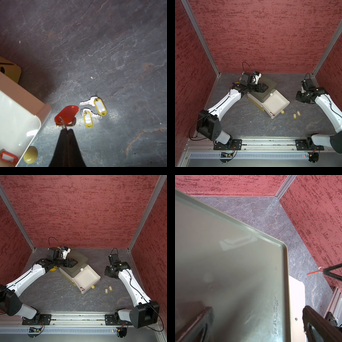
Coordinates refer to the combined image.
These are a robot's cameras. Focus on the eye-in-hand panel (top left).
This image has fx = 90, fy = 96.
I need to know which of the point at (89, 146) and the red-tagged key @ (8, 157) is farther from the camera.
point at (89, 146)
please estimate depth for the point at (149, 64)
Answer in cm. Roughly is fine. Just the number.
25
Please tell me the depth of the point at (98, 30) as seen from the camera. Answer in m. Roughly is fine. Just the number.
0.24
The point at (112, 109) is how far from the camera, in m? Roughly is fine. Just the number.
0.27
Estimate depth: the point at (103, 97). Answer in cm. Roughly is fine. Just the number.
27
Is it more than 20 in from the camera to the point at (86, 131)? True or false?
False.
